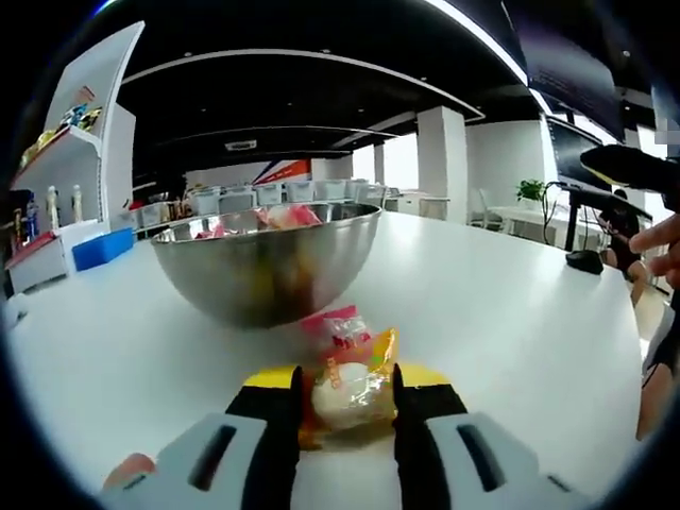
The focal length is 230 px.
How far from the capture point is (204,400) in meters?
0.092

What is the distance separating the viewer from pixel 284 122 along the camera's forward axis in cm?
434.3

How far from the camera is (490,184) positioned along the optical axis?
12.613 ft

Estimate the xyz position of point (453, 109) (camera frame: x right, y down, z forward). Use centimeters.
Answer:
(207.2, -293.7, 334.6)

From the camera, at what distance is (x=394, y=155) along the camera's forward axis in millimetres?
5427

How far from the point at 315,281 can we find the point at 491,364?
0.420 feet

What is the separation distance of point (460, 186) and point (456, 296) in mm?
4326

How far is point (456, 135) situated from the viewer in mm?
3462

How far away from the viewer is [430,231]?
54.6 cm

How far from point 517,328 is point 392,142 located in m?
6.222

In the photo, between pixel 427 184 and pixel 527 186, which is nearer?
pixel 527 186

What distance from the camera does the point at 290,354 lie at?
142mm

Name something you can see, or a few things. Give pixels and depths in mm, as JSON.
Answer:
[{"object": "orange-wrapped marshmallow", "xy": [347, 389], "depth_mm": 83}, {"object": "white worktop", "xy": [510, 308], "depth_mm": 174}, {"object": "steel bowl", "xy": [266, 264], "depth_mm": 103}]

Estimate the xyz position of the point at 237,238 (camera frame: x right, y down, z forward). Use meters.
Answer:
(-0.049, -0.009, 0.091)

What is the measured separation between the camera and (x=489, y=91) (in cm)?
244.4

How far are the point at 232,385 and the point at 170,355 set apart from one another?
70mm

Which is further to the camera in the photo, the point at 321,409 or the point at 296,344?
the point at 296,344

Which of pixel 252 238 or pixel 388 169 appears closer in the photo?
pixel 252 238
